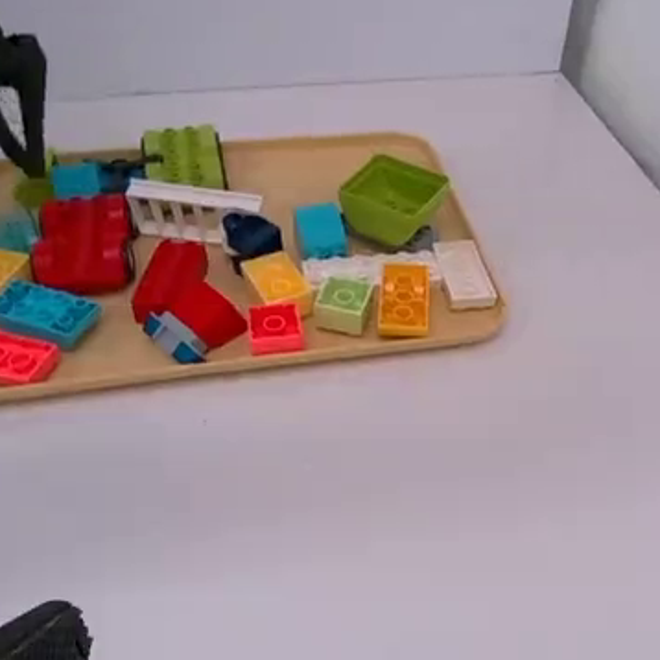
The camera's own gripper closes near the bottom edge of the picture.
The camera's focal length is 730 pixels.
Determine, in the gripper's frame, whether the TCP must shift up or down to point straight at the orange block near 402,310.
Down.
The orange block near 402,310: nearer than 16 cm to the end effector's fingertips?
No.
